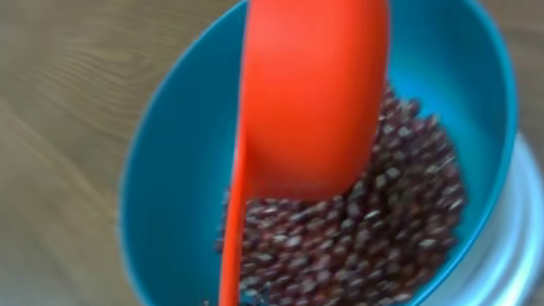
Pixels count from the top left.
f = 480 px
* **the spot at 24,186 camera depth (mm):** 477
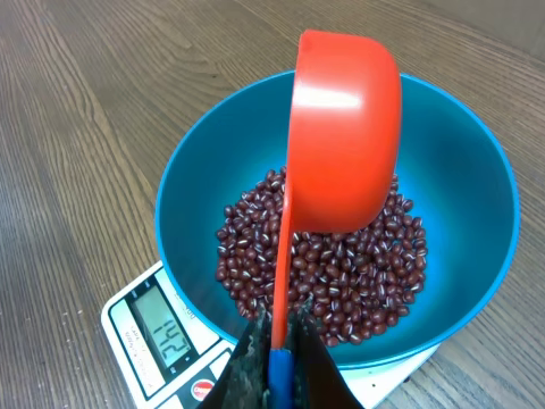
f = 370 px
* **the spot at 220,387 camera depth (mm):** 61
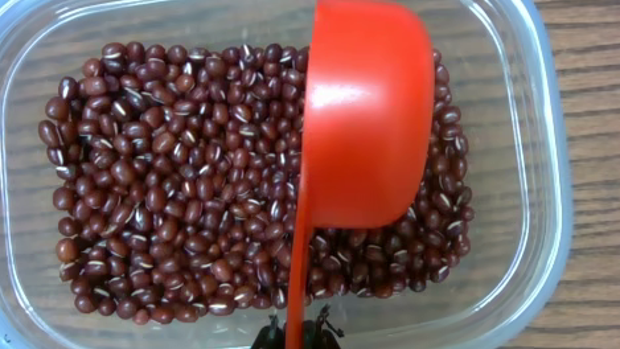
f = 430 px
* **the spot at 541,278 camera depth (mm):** 106
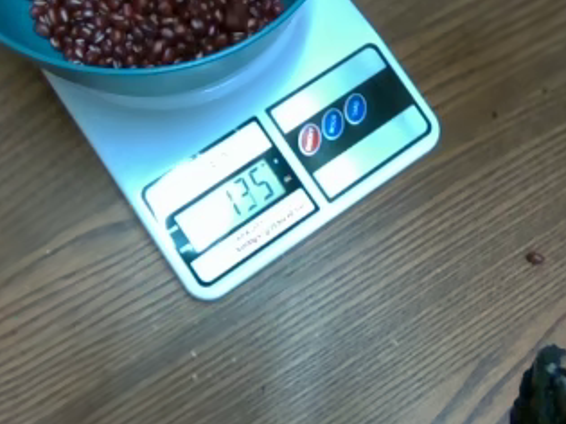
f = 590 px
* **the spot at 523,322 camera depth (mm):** 300
